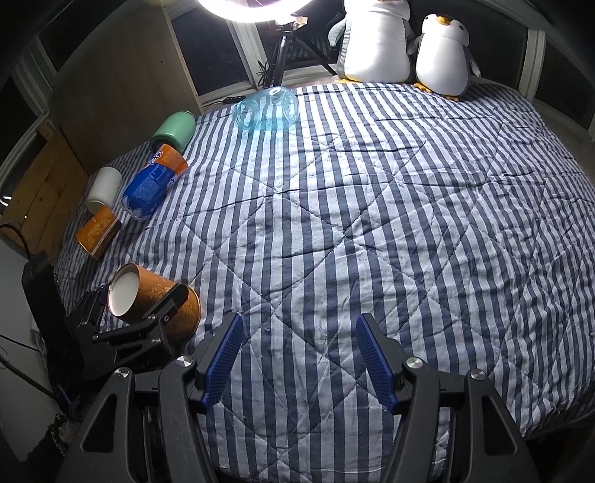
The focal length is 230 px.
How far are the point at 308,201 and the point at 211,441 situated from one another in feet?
0.955

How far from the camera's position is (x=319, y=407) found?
17.0 centimetres

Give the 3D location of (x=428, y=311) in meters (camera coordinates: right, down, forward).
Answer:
(0.120, 0.049, 0.183)

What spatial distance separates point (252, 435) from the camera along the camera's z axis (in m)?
0.168

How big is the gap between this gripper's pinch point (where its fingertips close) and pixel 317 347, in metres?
0.080

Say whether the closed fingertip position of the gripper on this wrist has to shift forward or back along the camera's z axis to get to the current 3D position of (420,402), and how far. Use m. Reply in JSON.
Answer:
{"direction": "back", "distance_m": 0.076}

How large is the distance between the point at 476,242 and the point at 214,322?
11.68 inches

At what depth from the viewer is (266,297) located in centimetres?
22.3

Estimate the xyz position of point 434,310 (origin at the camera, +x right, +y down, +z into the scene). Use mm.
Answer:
(126, 49, 182)

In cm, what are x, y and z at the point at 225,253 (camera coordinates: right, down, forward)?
(-8.4, -0.4, 25.6)

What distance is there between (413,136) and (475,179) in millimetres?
113

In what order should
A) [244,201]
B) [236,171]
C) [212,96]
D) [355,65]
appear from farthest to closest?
[212,96]
[355,65]
[236,171]
[244,201]

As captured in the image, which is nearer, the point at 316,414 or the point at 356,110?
the point at 316,414

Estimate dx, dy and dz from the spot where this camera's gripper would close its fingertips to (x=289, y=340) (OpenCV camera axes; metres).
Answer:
(-0.009, 0.039, 0.073)

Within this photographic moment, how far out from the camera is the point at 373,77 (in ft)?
1.213

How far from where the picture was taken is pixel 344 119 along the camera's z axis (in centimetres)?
32.7

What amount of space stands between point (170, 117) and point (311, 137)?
31.4 cm

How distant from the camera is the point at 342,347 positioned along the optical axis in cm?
19.0

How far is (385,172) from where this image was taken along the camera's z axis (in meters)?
0.261

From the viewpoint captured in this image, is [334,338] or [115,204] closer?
[334,338]

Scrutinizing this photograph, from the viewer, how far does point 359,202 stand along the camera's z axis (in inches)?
9.85

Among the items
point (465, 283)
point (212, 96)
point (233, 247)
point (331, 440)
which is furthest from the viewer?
point (212, 96)

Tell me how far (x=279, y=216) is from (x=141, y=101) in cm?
54.3

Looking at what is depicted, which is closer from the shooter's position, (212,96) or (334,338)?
(334,338)

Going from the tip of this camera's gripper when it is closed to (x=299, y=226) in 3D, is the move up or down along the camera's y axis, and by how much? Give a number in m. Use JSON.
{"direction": "up", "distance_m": 0.071}

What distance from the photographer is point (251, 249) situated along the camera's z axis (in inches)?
9.96

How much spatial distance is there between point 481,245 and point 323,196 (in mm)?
195
